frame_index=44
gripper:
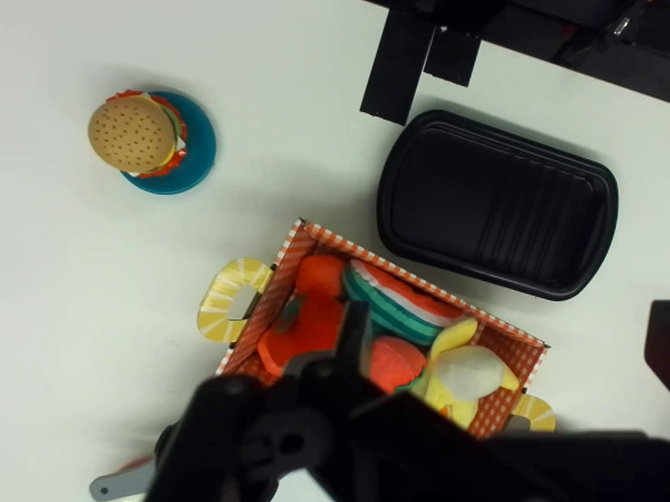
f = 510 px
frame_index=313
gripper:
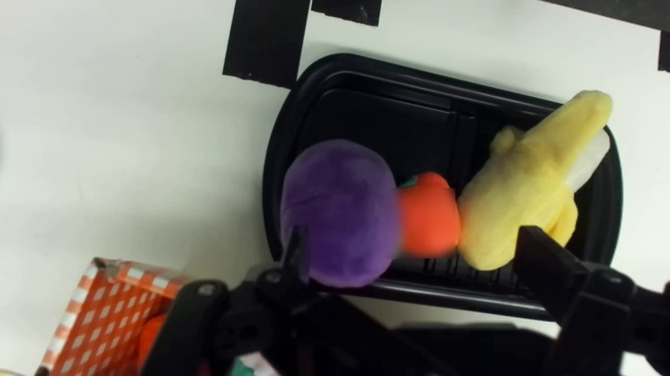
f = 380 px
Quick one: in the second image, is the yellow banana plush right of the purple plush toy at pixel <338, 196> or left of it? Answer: right
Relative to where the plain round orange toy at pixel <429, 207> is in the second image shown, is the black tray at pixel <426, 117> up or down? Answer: up
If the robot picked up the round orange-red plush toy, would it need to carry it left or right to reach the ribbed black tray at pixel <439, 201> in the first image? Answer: right
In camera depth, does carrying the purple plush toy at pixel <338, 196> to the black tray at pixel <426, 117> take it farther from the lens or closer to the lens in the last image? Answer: farther
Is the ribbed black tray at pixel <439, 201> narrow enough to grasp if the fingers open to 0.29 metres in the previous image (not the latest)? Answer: yes
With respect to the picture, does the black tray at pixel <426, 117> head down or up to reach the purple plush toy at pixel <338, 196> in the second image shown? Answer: down
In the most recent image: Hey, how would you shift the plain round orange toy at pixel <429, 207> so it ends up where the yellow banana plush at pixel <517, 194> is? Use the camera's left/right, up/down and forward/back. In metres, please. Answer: 0.052 to the right, 0.008 up, 0.003 back
